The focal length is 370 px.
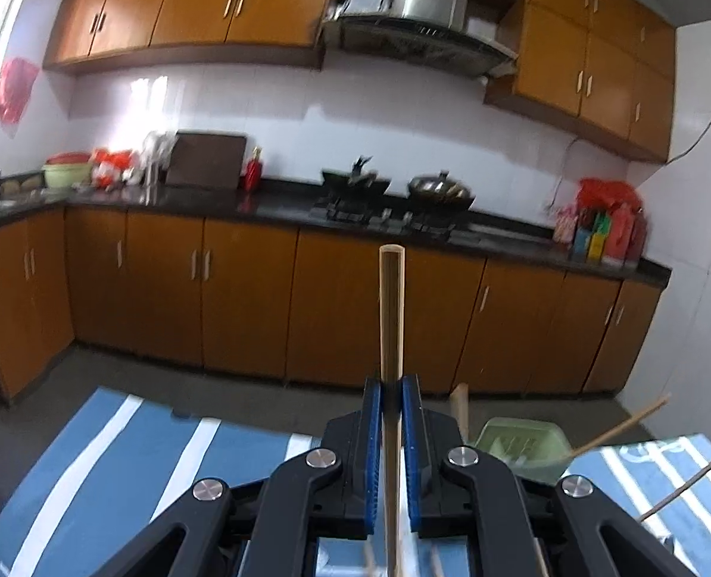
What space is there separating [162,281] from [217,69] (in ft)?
3.789

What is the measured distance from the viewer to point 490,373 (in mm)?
1613

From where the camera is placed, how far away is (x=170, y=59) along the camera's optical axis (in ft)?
4.769

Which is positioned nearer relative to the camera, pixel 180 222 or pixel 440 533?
pixel 440 533

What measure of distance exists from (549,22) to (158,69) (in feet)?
6.781

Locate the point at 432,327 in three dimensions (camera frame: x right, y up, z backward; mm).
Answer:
(319, -163, -1511)

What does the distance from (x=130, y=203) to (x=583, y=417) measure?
2.385 m

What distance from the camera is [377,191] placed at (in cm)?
153.2

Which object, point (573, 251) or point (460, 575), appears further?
point (573, 251)

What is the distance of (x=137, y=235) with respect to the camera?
4.304 ft

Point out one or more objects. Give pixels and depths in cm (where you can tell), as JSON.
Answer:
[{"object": "bamboo chopstick", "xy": [392, 312], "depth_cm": 10.3}, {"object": "pale green utensil holder", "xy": [518, 446], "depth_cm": 34.7}, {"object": "blue striped cloth", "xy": [96, 473]}]

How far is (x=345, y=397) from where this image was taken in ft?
5.265

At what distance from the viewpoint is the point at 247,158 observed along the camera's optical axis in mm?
1779

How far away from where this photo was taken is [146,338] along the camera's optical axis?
4.828ft

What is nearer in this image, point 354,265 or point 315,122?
point 354,265

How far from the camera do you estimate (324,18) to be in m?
1.244

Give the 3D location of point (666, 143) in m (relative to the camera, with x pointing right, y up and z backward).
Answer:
(1.776, 0.871, -1.432)

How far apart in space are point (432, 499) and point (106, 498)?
0.427 meters
